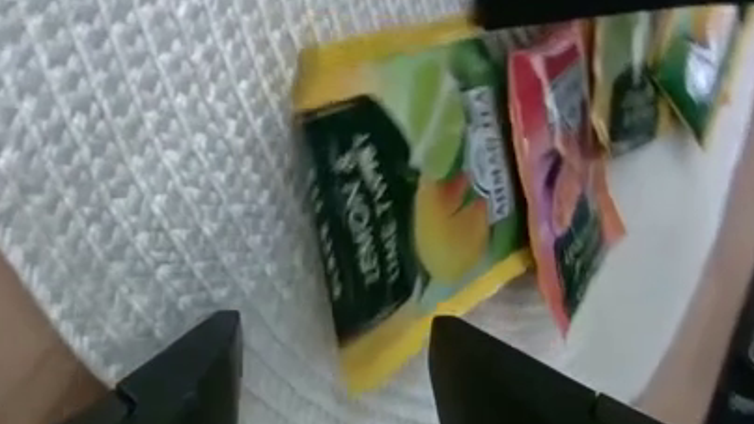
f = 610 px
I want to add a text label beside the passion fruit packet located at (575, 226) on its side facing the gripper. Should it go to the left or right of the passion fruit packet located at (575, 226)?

left

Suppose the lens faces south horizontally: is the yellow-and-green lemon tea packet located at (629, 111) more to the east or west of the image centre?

west

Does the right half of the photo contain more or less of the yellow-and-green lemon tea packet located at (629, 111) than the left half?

more

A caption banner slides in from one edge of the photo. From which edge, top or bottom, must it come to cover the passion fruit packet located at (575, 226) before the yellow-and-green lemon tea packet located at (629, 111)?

bottom

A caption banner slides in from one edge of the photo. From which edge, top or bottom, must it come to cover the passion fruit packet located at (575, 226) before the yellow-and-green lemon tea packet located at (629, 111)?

bottom

